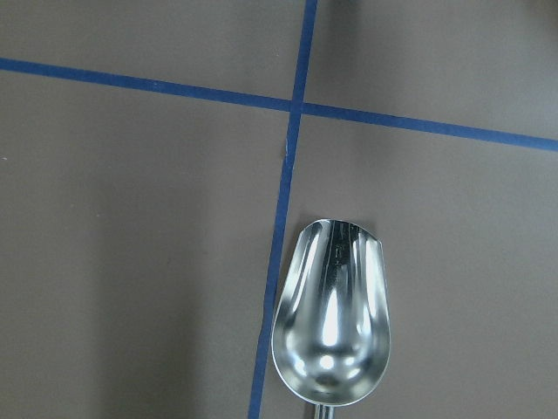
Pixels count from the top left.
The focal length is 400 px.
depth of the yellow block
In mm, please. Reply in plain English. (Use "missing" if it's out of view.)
missing

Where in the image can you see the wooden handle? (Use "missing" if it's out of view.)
missing

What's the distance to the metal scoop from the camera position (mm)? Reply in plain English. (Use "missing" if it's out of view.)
That's 345 mm.

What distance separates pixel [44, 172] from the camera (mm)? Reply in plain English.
347 mm, roughly.

